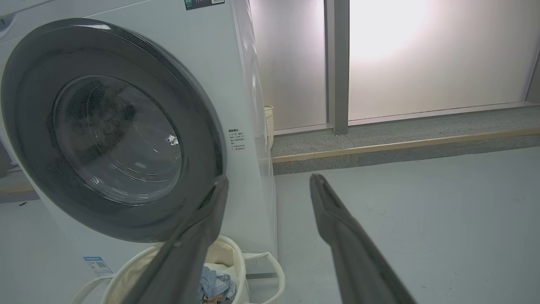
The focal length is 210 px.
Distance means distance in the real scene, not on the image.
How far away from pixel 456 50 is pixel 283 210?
58.50 inches

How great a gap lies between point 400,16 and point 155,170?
153.5 cm

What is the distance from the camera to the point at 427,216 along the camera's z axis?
776mm

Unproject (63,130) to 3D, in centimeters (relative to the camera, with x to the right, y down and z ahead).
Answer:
(-47.8, -4.9, 46.8)

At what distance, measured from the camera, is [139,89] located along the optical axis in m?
0.397

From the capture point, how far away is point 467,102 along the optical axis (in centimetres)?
138.9

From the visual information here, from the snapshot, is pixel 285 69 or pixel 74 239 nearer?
pixel 74 239

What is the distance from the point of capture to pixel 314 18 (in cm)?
125.1

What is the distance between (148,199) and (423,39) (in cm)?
167.4

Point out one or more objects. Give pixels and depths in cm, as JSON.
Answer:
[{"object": "wooden strip", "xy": [400, 146], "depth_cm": 113.0}]

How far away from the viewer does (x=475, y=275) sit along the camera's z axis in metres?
0.548

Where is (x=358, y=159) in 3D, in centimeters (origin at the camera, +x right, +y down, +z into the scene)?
(50.4, 4.3, 117.3)

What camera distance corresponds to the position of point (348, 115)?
52.66 inches

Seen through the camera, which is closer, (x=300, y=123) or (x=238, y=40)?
(x=238, y=40)

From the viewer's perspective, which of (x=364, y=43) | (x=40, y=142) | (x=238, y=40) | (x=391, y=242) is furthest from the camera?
(x=364, y=43)

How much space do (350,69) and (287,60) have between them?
415mm

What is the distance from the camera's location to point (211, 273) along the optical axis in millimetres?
463

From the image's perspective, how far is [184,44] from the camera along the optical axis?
14.96 inches
